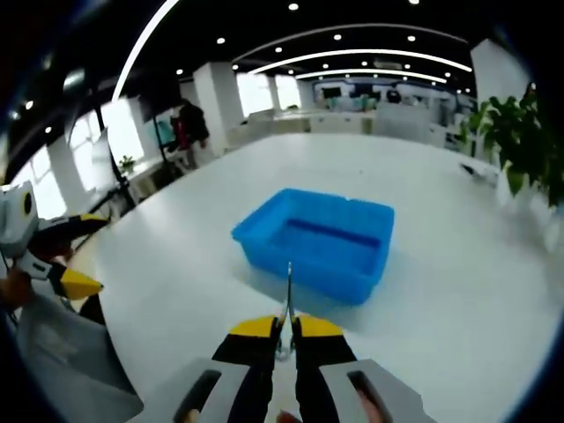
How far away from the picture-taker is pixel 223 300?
20.1 centimetres

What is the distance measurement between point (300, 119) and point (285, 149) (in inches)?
91.36

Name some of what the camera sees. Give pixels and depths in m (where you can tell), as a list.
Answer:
- tweezers (287,291)
- blue container (317,239): 0.260 m

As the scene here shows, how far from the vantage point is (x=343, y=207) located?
0.796ft

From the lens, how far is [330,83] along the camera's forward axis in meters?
4.06

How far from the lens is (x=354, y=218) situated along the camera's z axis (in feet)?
0.79

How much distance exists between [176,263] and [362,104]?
5.07 metres

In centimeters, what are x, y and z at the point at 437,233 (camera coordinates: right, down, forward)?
(24.2, 1.5, 22.3)

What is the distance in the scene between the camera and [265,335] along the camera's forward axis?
2.99 inches

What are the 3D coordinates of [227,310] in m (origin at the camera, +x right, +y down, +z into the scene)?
(-0.065, 0.098, 0.190)

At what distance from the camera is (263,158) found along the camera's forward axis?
2.197ft

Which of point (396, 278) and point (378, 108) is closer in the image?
point (396, 278)

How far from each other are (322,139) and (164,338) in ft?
2.95

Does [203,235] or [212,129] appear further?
[212,129]

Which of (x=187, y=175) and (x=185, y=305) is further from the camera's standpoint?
(x=187, y=175)

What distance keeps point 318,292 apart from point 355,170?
0.37 m

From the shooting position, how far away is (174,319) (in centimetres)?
18.1

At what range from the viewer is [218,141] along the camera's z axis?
11.104 feet
